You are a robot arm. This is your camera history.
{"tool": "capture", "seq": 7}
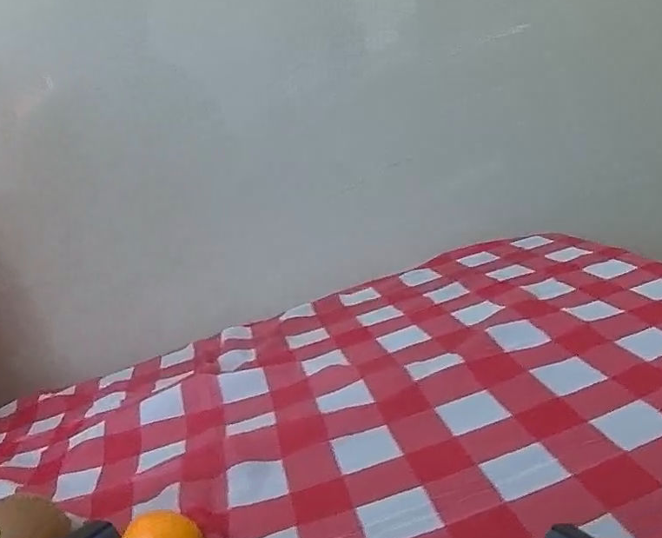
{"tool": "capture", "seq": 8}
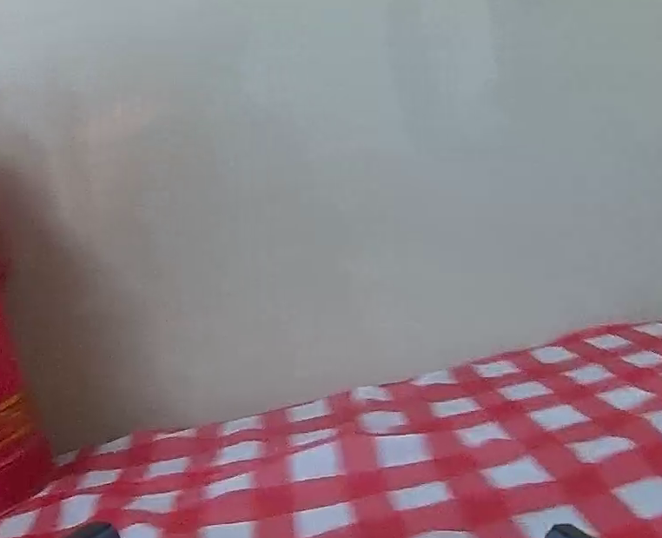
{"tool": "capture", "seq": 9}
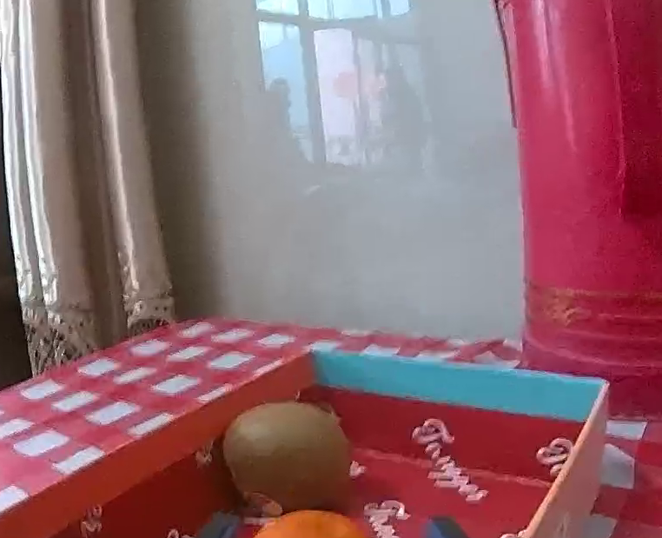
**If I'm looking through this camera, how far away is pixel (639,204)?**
32.9 centimeters

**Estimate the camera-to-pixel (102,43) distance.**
68.8 centimeters

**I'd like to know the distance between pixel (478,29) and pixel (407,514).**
41.3 centimeters

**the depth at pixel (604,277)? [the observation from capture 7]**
43.8 centimeters

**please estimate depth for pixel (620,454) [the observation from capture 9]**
30.4 centimeters

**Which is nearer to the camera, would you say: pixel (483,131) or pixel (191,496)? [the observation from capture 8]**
pixel (191,496)

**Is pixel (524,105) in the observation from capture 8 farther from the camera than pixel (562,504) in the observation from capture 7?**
yes

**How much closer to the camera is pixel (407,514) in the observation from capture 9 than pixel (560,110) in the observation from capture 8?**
27.8 centimeters

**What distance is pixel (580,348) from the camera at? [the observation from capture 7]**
34.0 centimeters

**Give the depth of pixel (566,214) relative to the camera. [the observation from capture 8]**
56.7 centimeters

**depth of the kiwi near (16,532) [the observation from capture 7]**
23.9 centimeters

